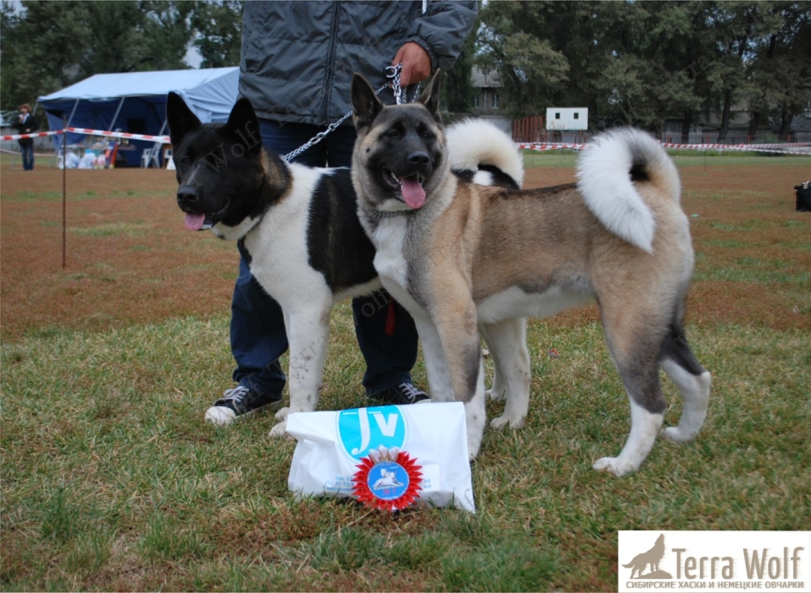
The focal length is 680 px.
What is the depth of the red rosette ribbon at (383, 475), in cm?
233.2
